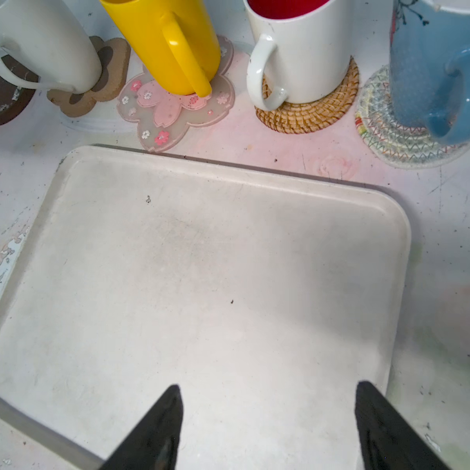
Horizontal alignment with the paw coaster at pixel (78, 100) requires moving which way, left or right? left
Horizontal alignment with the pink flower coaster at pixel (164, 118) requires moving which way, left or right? left
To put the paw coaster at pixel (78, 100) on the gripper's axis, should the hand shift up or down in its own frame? up
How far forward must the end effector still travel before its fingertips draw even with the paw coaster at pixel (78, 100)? 32.7 centimeters
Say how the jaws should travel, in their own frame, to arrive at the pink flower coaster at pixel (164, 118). left 11.9 centimeters, up 7.2 centimeters, forward 27.5 centimeters
